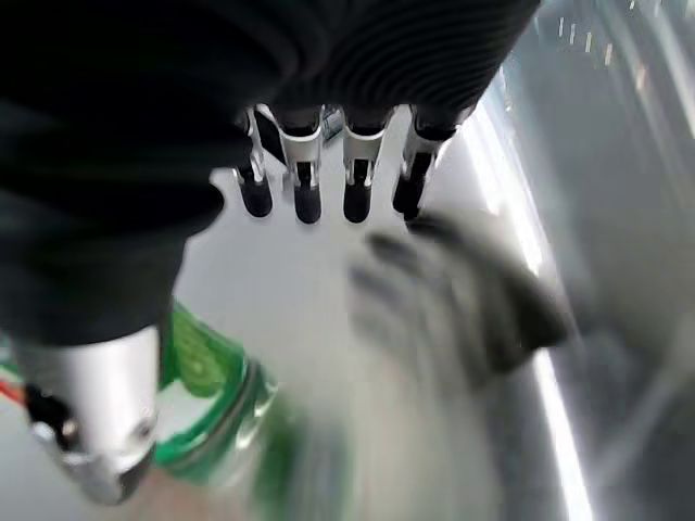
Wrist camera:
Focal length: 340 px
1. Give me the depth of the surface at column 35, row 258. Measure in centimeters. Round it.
5 cm
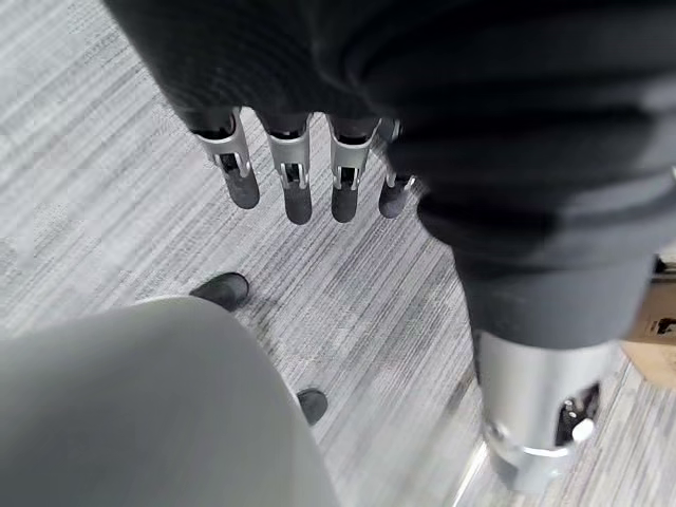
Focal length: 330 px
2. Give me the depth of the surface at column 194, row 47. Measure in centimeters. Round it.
7 cm
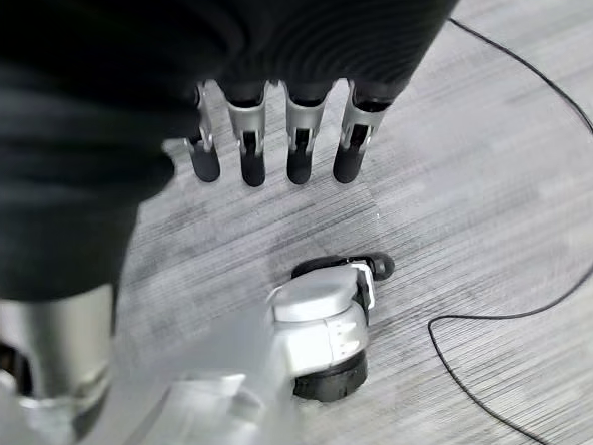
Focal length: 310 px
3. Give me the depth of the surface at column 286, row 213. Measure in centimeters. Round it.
66 cm
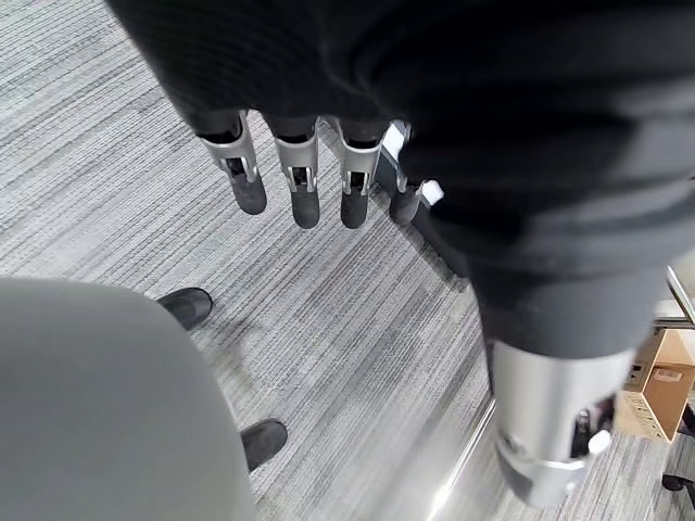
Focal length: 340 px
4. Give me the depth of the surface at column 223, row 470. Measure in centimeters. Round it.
17 cm
